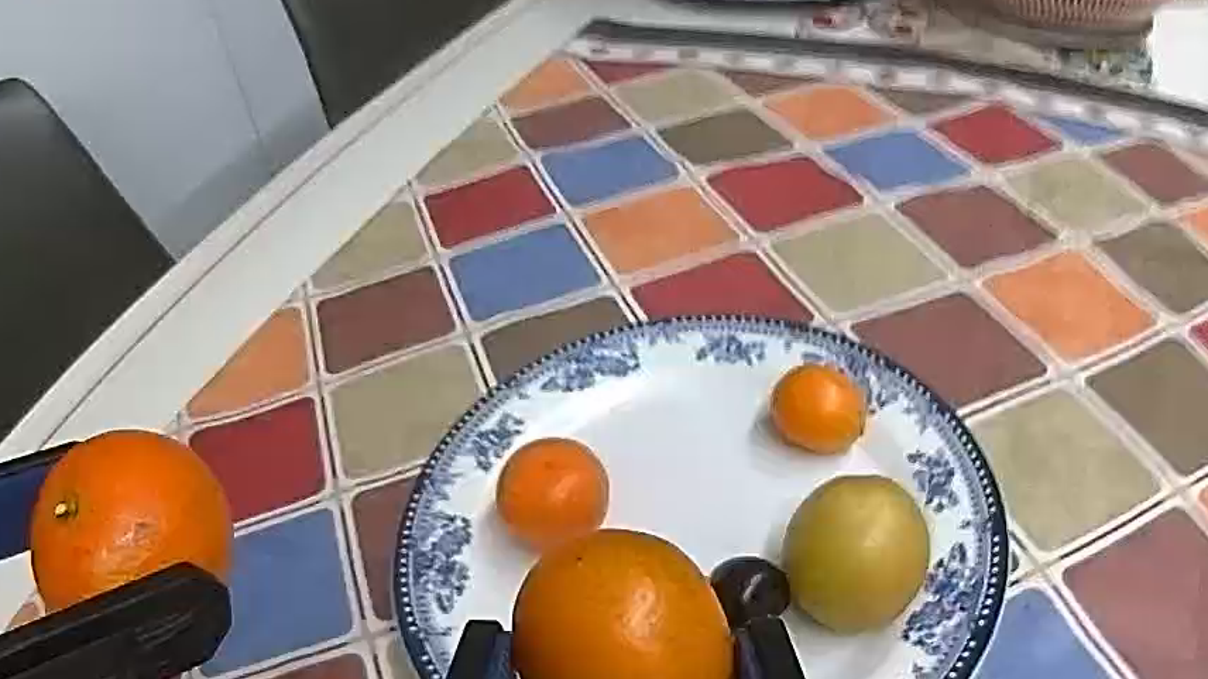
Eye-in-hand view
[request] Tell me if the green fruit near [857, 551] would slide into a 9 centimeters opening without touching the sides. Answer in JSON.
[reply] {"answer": true}
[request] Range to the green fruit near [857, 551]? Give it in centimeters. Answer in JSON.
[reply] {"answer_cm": 25.2}
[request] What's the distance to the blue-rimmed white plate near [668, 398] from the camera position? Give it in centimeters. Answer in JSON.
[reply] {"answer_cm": 35.7}
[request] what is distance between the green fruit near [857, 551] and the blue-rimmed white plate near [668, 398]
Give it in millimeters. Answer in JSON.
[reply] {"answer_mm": 127}
